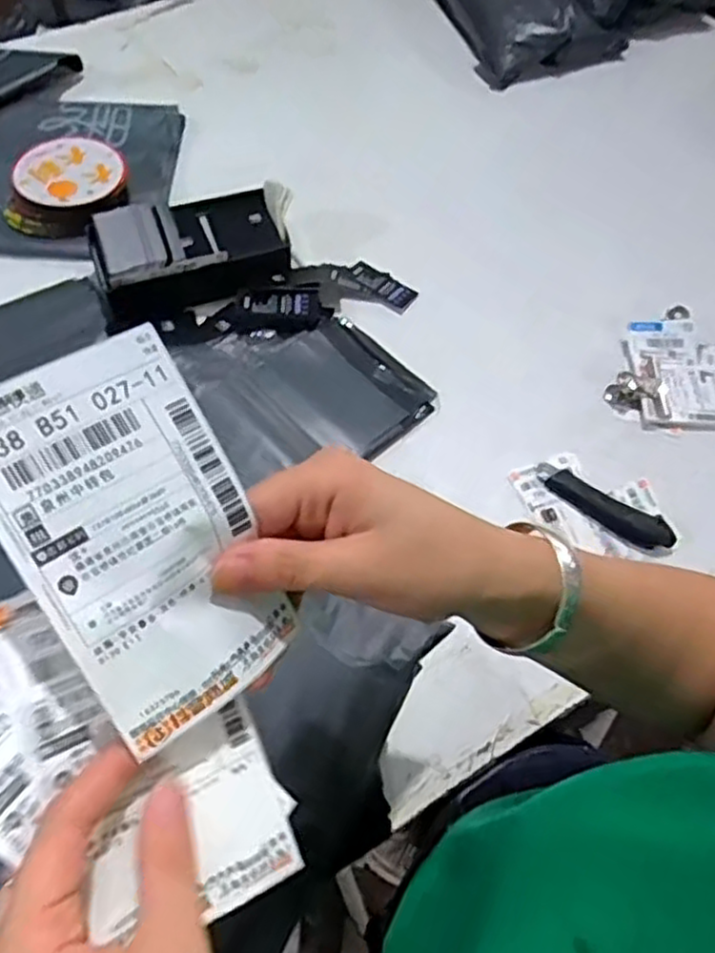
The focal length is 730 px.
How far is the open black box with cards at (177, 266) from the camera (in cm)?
84.3
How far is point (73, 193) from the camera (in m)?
0.880
